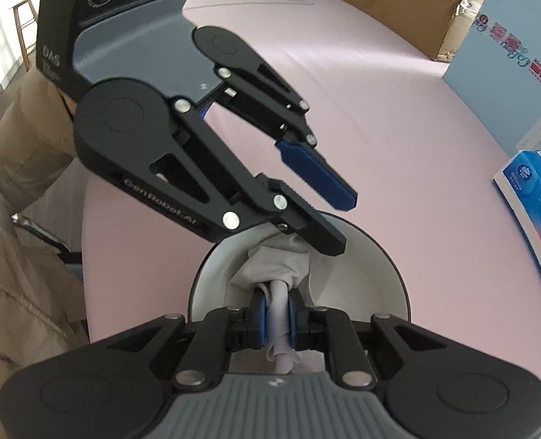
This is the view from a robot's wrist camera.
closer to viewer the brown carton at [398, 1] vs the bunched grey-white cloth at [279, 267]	bunched grey-white cloth
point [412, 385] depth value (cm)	4.6
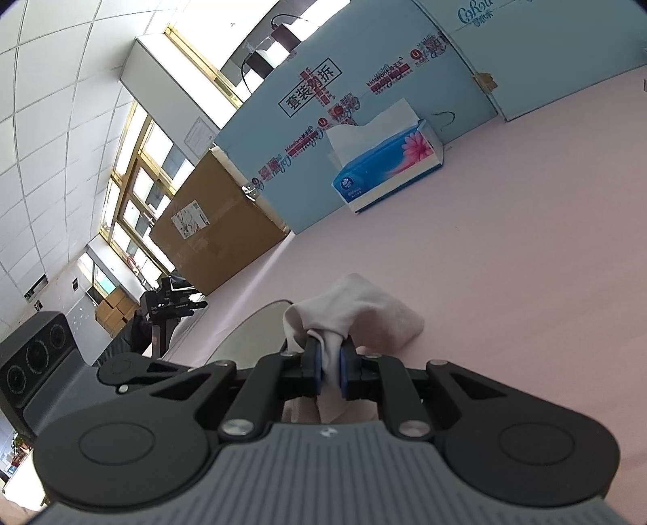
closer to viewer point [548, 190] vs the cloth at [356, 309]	cloth at [356, 309]
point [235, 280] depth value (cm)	74.3
